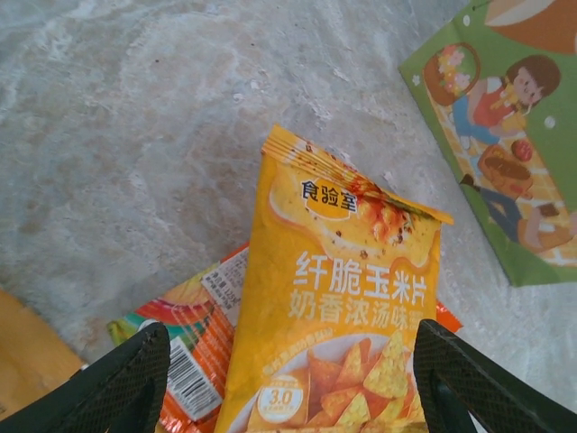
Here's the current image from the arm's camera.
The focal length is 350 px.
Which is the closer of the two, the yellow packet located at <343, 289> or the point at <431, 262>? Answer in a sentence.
The nearer to the camera, of the yellow packet located at <343, 289> and the point at <431, 262>, is the yellow packet located at <343, 289>.
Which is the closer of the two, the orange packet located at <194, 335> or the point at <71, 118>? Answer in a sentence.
The nearer to the camera, of the orange packet located at <194, 335> and the point at <71, 118>, is the orange packet located at <194, 335>.
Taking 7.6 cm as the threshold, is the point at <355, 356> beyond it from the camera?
Yep
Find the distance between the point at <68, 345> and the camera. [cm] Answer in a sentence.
The distance from the camera to the point at <68, 345> is 15.6 cm.
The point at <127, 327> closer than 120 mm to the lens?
Nope
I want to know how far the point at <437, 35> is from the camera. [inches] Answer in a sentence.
From the lens, the point at <437, 35> is about 10.3 in away.
